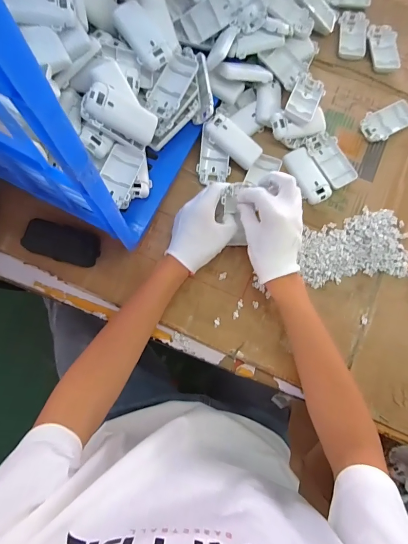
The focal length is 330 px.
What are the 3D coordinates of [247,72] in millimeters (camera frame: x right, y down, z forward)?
(66, -307, 510)

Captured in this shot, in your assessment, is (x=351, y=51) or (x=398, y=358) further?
(x=351, y=51)

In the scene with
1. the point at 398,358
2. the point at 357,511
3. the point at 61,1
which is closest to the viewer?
the point at 357,511

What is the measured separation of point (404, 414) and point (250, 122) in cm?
49.5

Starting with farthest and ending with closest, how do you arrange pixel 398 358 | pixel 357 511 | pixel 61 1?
pixel 398 358 → pixel 61 1 → pixel 357 511

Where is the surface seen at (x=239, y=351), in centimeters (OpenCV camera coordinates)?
(5.2, 11.6, 48.5)

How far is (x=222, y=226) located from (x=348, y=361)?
0.882 feet

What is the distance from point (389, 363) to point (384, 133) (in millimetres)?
364

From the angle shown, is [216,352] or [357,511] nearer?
[357,511]

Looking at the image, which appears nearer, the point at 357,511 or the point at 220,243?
the point at 357,511

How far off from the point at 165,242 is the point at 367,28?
529 millimetres

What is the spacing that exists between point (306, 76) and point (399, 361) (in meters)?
0.46

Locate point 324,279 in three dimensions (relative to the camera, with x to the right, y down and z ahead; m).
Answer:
(0.181, 0.011, 0.499)

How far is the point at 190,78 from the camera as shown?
0.47m

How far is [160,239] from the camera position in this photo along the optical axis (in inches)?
20.13

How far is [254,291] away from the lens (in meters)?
0.50

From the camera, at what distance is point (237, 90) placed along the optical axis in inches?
20.58

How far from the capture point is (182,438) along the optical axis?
0.44 m

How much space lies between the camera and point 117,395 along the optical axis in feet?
1.41

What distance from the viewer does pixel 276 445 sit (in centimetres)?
56.2

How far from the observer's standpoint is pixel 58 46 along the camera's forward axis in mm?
409

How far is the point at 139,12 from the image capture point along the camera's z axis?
47.2cm

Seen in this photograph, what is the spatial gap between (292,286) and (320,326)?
0.06m
